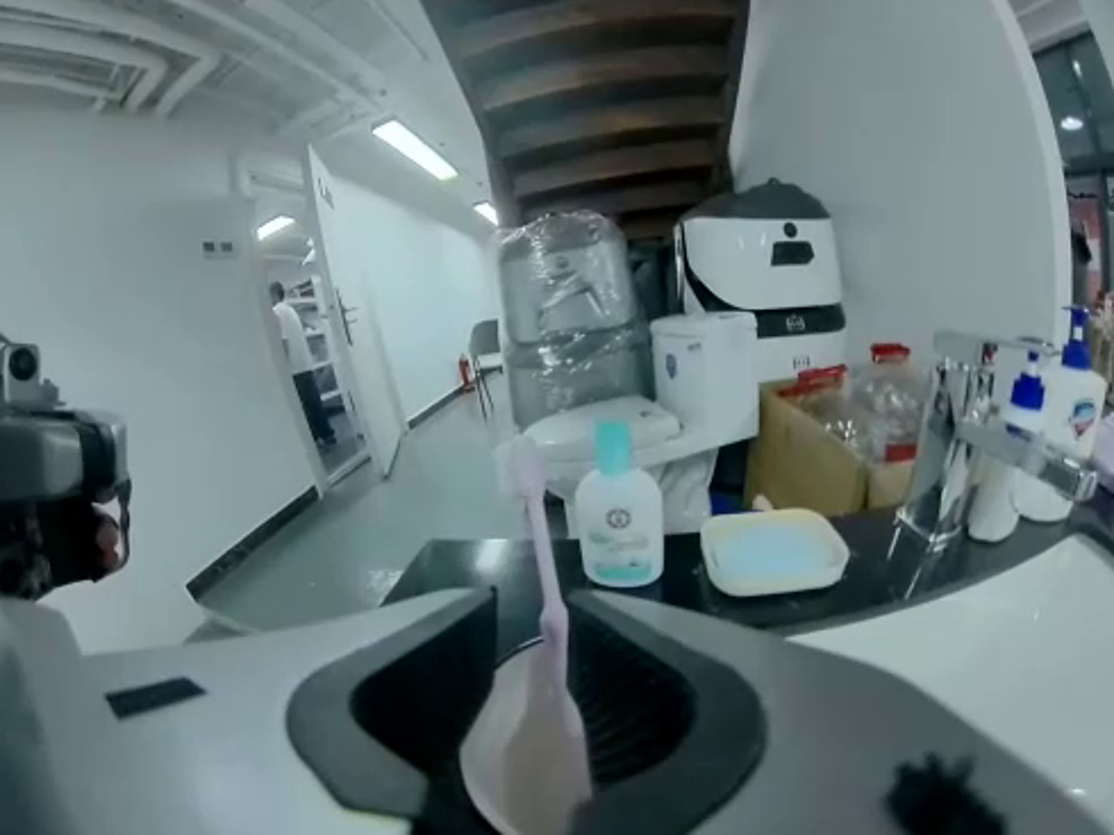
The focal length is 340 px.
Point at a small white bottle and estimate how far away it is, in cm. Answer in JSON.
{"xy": [614, 501], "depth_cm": 22.3}
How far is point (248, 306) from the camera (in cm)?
148.9
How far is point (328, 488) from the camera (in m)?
1.968
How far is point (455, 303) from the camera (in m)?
4.060
